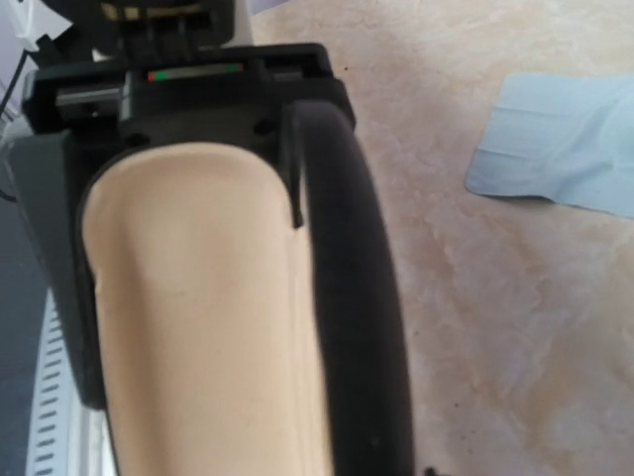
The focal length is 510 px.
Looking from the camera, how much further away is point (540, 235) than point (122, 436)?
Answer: 0.178 metres.
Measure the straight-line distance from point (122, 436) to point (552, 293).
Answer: 0.246 metres.
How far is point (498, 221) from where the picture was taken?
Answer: 0.319 metres.
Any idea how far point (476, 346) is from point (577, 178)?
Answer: 0.138 metres.
